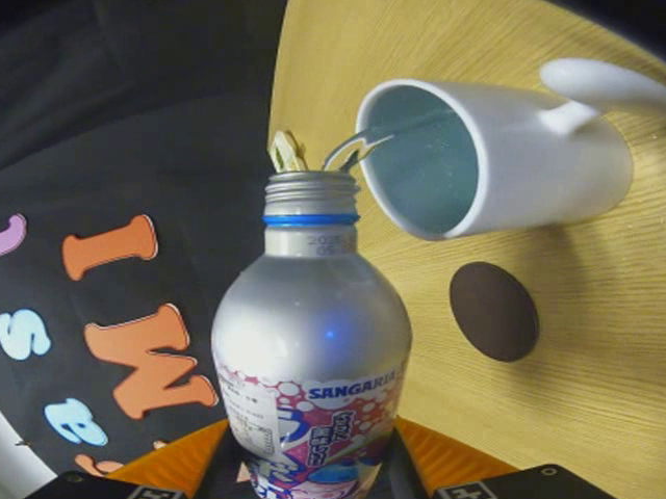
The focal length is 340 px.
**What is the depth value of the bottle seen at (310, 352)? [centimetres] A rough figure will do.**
8 centimetres from the camera.

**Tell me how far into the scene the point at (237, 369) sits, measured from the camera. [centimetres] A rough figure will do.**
Roughly 9 centimetres.

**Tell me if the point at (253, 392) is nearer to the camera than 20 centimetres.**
Yes

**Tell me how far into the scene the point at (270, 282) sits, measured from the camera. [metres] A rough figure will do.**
The depth is 0.09 metres.

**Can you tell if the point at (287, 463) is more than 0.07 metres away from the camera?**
Yes

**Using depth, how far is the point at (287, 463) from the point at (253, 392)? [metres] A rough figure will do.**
Roughly 0.03 metres in a straight line.

